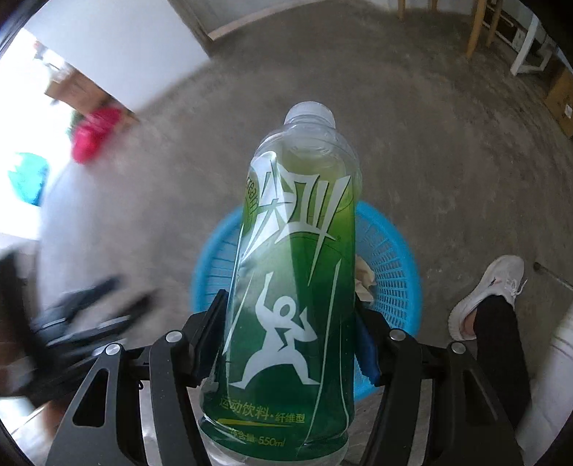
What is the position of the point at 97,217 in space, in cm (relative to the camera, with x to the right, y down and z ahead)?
(-75.5, -7.0, 64.9)

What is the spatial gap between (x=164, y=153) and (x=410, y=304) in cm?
73.8

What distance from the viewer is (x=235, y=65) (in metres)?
0.62

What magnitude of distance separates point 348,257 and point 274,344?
0.162 ft

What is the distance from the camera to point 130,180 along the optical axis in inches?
24.57

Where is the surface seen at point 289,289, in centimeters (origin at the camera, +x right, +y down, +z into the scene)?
(0.1, 2.1, 8.2)

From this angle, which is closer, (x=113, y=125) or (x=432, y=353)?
(x=432, y=353)

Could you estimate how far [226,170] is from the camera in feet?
1.74

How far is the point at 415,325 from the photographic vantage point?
17.5 centimetres

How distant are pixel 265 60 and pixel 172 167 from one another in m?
0.48

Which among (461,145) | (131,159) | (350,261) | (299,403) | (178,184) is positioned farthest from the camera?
(131,159)

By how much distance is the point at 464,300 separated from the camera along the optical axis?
334mm

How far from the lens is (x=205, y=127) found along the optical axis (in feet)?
1.91

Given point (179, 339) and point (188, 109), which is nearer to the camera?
point (179, 339)

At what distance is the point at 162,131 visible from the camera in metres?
0.63

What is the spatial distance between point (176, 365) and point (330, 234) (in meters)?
0.08

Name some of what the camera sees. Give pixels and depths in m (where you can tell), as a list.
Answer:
- basket (391,259)
- green drink bottle (294,288): 0.082 m

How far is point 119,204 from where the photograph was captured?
2.025 ft
